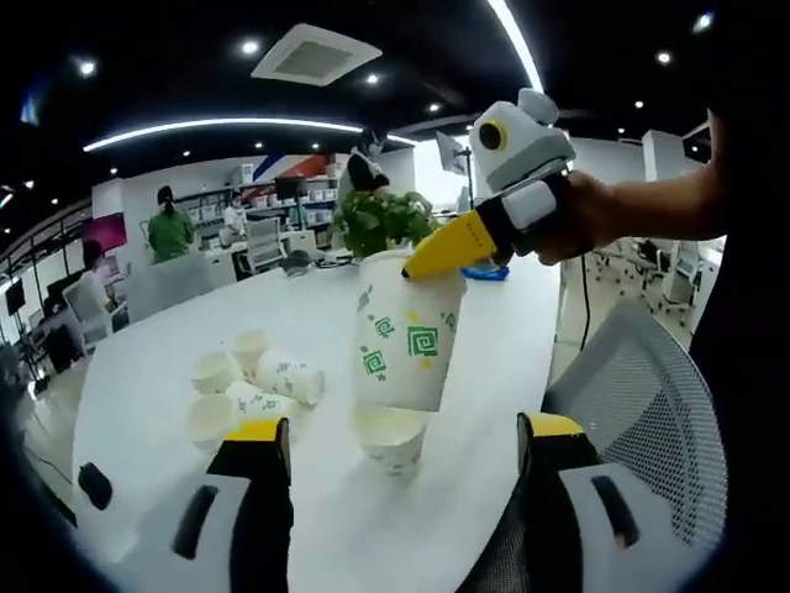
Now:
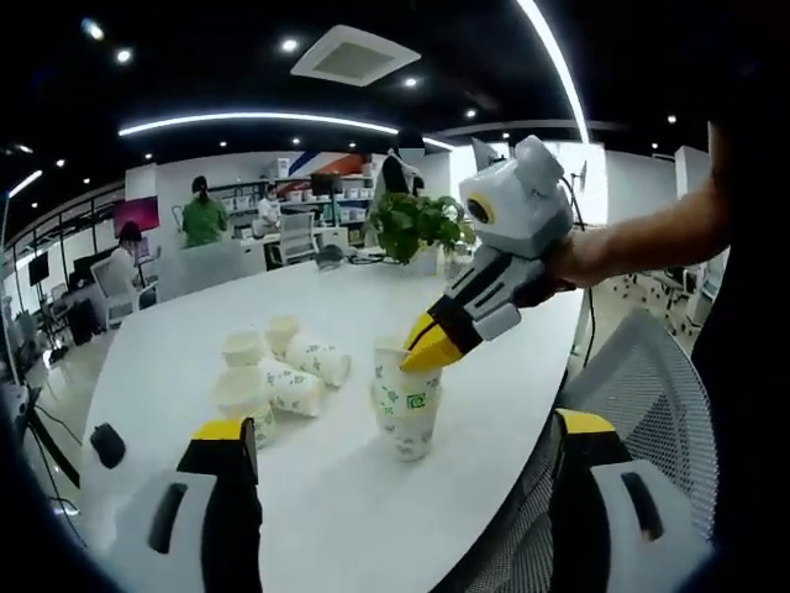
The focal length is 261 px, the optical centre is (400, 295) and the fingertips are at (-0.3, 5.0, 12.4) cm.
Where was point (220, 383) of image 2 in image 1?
[192, 413]
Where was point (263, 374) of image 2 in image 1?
[234, 401]
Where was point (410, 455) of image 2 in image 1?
[400, 479]
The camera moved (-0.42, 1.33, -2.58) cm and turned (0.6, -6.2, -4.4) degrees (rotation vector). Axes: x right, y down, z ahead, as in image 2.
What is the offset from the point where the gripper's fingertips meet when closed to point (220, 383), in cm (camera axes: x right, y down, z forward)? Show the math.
Same point in image 1: (192, 413)
Lens distortion: too large to triangulate
Depth by eye ≈ 24.0 cm
Right of the camera ≈ -21.2 cm
Down from the camera ≈ 10.3 cm
From the fingertips = (right, down, depth) - fingertips = (-21.2, 10.3, 24.0) - (-0.3, 5.0, 12.4) = (-20.9, 5.3, 11.6) cm
If I closed now, would that point be between the fingertips? no
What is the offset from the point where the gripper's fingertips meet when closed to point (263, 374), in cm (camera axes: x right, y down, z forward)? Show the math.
Same point in image 1: (234, 401)
Lens distortion: too large to triangulate
Depth by eye ≈ 26.8 cm
Right of the camera ≈ -16.2 cm
Down from the camera ≈ 9.3 cm
From the fingertips = (right, down, depth) - fingertips = (-16.2, 9.3, 26.8) - (-0.3, 5.0, 12.4) = (-15.9, 4.3, 14.4) cm
If I closed now, would that point be between the fingertips? no
